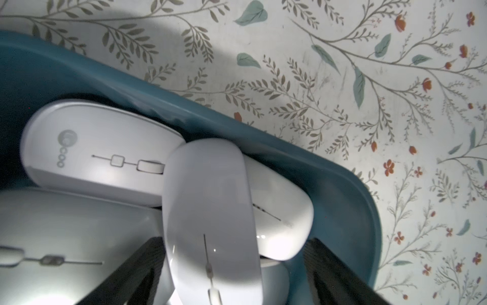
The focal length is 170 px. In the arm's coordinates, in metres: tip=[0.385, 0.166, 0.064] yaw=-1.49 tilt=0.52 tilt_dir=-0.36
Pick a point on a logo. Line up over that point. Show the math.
Logo: at (67, 138)
Going straight down, the gripper lands at: (237, 246)
Gap right in the image ~ -0.094 m
Gap up in the image ~ 0.056 m
Image right, in the arm's axes = (cos(yaw), sin(yaw)) = (cos(-1.49), sin(-1.49)) = (0.081, -0.997)
Image up, in the arm's axes = (-sin(yaw), cos(yaw)) = (0.997, 0.081)
Move = gap right * image right + gap up * image up = -0.094 * (0.081, -0.997) + 0.056 * (0.997, 0.081) = (0.048, 0.098) m
Goal = tip + move = (0.385, 0.166) + (0.048, 0.098) = (0.433, 0.264) m
Distance to move = sqrt(0.048**2 + 0.098**2) = 0.109 m
Lined up before moving (within 0.02 m)? 0.109 >= 0.02, so no
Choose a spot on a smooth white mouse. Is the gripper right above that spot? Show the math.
Smooth white mouse: at (210, 206)
Going straight down, the gripper lands at: (237, 246)
Gap right in the image ~ -0.014 m
Gap up in the image ~ 0.021 m
Image right, in the arm's axes = (cos(yaw), sin(yaw)) = (cos(-1.49), sin(-1.49)) = (0.081, -0.997)
Image up, in the arm's axes = (-sin(yaw), cos(yaw)) = (0.997, 0.081)
Move = gap right * image right + gap up * image up = -0.014 * (0.081, -0.997) + 0.021 * (0.997, 0.081) = (0.020, 0.016) m
Goal = tip + move = (0.385, 0.166) + (0.020, 0.016) = (0.405, 0.182) m
Distance to move = sqrt(0.020**2 + 0.016**2) = 0.026 m
Lined up (within 0.02 m)? 0.026 >= 0.02, so no
